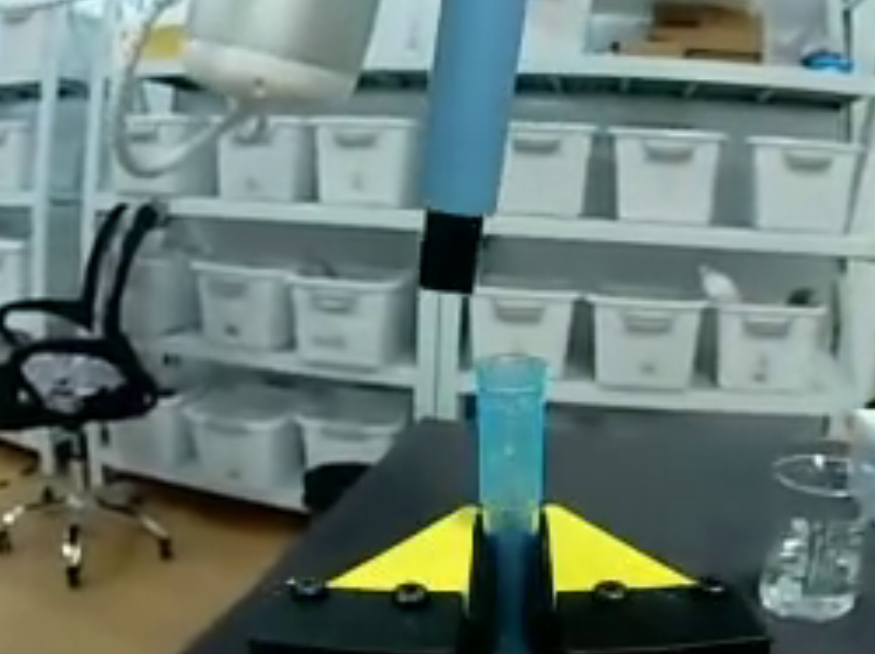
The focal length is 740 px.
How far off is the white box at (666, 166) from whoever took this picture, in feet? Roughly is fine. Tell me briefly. 6 ft from the camera.
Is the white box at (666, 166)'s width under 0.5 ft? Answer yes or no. No.
